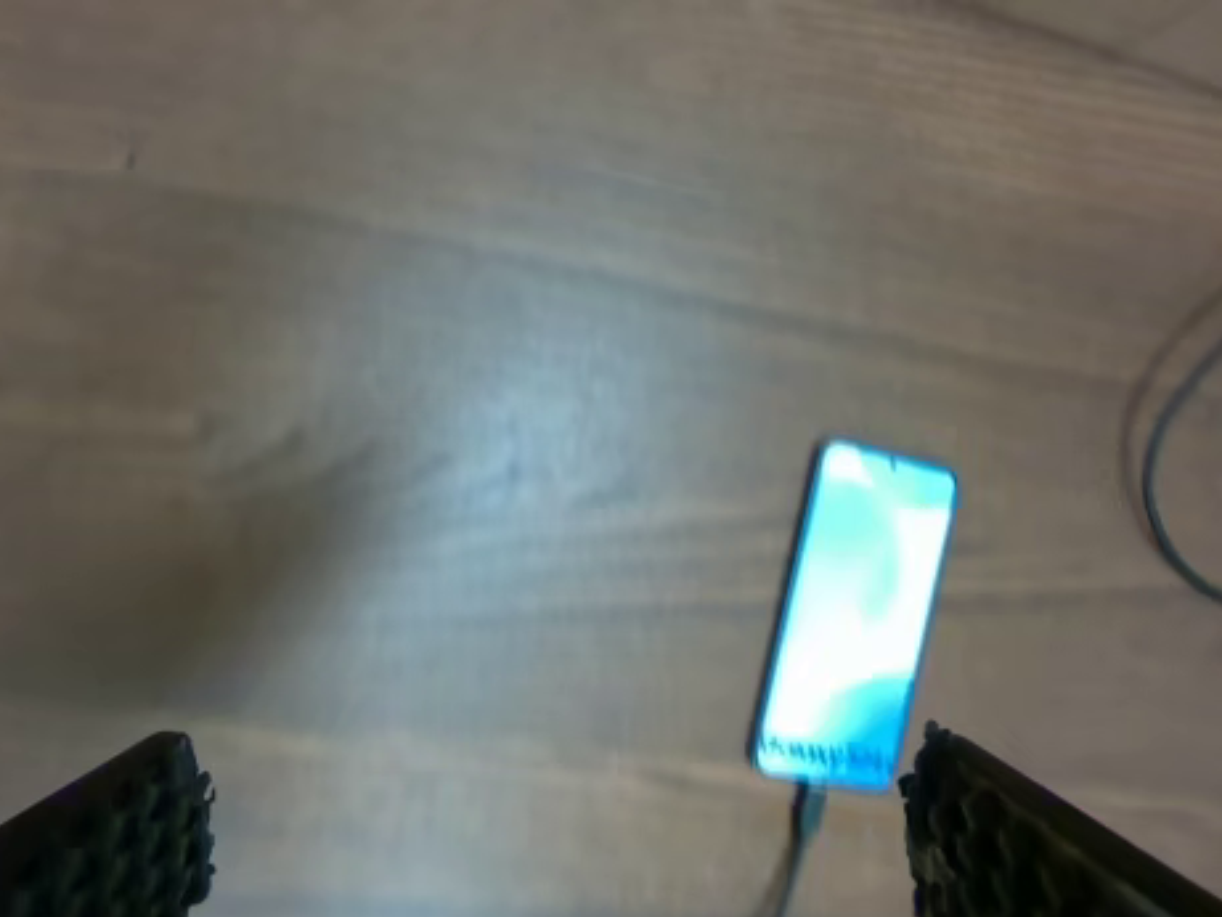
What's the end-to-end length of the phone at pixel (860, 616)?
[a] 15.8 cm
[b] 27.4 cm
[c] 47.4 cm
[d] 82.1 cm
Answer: [a]
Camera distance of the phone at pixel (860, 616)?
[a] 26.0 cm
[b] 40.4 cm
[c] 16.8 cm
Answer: [b]
